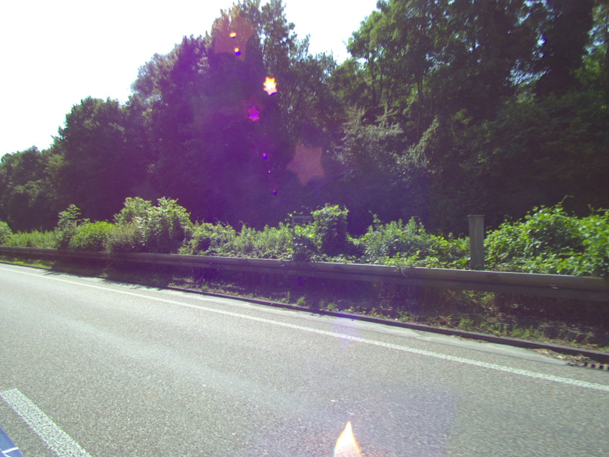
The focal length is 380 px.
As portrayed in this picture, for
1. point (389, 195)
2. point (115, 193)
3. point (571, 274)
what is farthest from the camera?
point (115, 193)

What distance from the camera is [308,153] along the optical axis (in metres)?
34.0

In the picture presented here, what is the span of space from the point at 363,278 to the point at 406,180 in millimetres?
18256

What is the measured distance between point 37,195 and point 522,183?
227 feet

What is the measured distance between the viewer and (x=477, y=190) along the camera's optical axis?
21.2 metres

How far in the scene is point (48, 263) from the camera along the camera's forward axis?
1689 cm

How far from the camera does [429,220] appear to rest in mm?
23534

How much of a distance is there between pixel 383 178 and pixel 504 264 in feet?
65.8

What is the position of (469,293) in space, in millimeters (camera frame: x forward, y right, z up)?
(6215, 2612, -1001)

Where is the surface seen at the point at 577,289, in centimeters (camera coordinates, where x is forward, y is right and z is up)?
(508, 347, -76)

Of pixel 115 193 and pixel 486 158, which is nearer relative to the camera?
pixel 486 158

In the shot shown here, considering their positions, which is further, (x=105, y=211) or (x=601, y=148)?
(x=105, y=211)

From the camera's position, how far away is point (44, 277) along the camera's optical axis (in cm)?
1295

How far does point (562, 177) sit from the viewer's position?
17.9m

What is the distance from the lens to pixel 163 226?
1154 centimetres

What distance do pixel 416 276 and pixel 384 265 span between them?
1.40 m

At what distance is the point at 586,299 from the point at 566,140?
15.9m

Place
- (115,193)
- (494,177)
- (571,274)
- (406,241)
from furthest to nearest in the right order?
(115,193)
(494,177)
(406,241)
(571,274)

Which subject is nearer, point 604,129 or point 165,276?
point 165,276

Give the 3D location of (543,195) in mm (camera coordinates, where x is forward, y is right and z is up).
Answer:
(20274, 12183, 1631)

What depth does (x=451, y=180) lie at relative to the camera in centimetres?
2284

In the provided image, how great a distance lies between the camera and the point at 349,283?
8008 mm

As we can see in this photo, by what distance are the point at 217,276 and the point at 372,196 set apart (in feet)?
57.6
